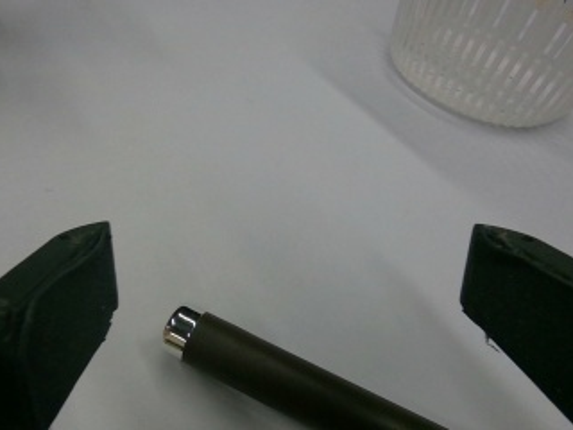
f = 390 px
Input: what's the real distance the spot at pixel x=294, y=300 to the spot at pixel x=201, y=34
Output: Approx. 22.1 centimeters
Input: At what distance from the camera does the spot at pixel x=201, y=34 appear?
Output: Approx. 28.7 centimeters
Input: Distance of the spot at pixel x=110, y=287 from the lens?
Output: Approx. 8.0 centimeters
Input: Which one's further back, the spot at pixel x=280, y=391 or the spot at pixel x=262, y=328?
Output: The spot at pixel x=262, y=328
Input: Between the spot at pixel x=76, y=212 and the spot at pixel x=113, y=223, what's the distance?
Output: Approx. 2.0 centimeters
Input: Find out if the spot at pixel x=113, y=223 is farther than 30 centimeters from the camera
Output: No
